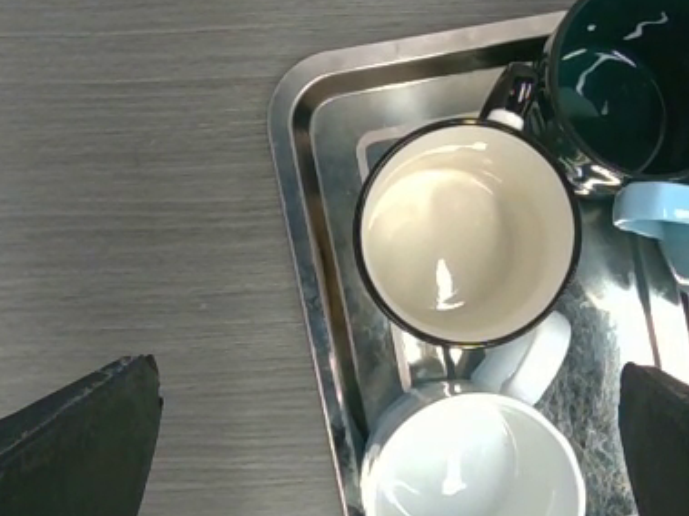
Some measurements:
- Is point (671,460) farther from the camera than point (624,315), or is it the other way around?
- Farther: point (624,315)
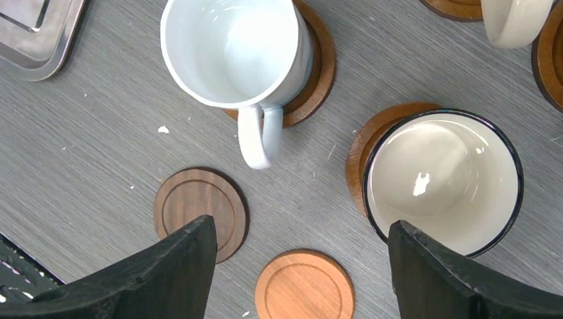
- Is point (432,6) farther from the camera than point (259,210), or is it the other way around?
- Farther: point (259,210)
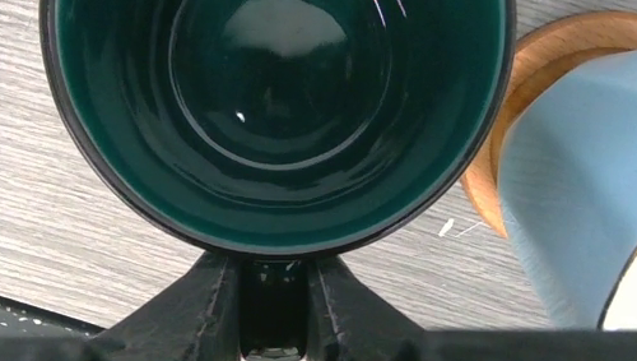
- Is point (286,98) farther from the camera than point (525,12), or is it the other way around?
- Farther: point (525,12)
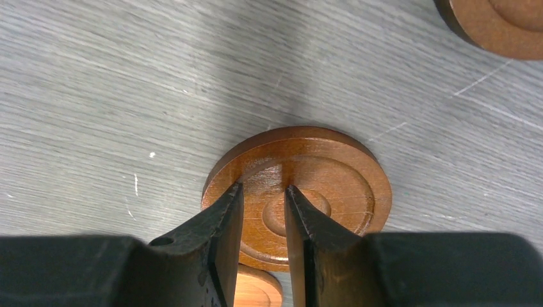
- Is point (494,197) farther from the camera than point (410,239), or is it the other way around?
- Farther: point (494,197)
